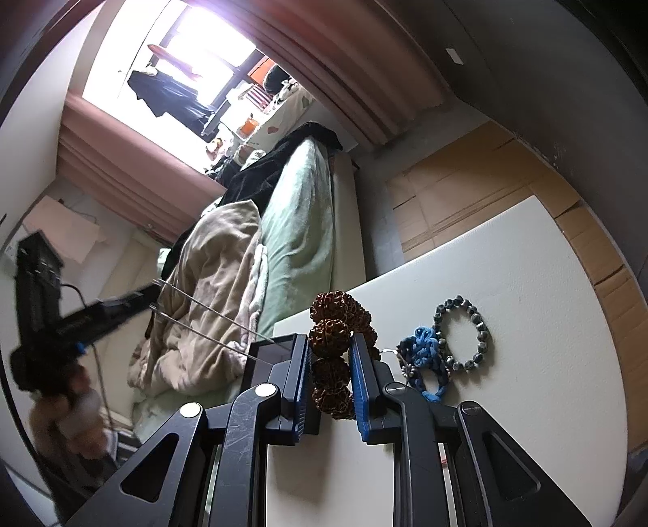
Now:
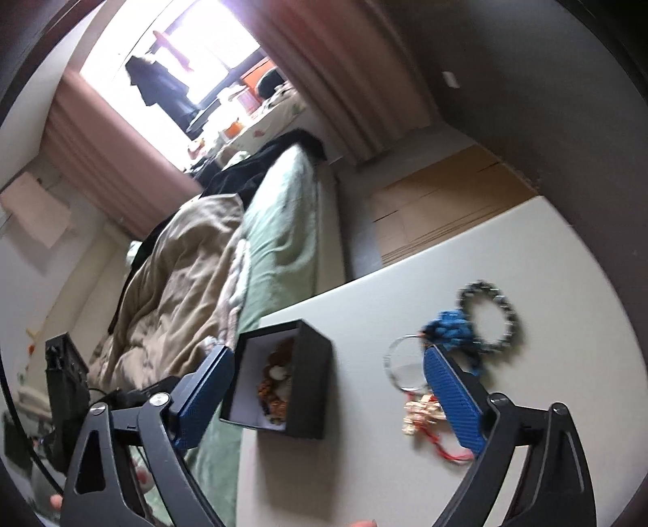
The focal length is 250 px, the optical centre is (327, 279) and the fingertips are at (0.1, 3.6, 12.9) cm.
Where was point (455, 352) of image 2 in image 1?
[424, 370]
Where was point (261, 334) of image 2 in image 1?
[269, 343]
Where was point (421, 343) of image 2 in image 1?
[397, 358]
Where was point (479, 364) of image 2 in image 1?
[448, 383]
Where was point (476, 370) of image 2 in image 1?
[442, 389]
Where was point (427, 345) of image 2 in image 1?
[402, 360]
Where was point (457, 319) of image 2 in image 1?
[428, 337]
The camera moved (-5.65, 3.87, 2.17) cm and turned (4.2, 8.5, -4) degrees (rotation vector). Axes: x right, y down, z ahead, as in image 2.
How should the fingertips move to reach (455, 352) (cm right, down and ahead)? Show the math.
In image 1: (424, 370)
Lens distortion: too large to triangulate
Depth ~ 19.2 cm
Right of the camera ~ 11.2 cm
Down from the camera ~ 6.4 cm
Offset = (right, down, depth) - fingertips = (11.2, 6.4, 19.2) - (0.1, 3.6, 12.9) = (11.1, 2.8, 6.3) cm
Between the fingers? no
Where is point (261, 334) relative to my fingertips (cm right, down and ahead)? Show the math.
In image 1: (269, 343)
Lens distortion: small
With the camera's turn undone = (269, 343) rotated by (-4.2, -8.5, 4) degrees = (221, 361)
Parallax in x = 221 - 261 = -40 px
Pixels from centre = 221 - 327 = -106 px
Depth = (focal length * move right - pixels from centre * move ahead) / parallax = (250 * (-5.65) - (-106) * 2.17) / (-40) = (-1412.5 - (-230.02)) / (-40) = -1182.48 / (-40) = 29.6 cm
Right of the camera ~ -8.2 cm
Down from the camera ~ 6.8 cm
Offset = (right, down, depth) - fingertips = (-8.2, 6.8, 29.6) - (0.1, 3.6, 12.9) = (-8.3, 3.2, 16.7) cm
Between the fingers? no
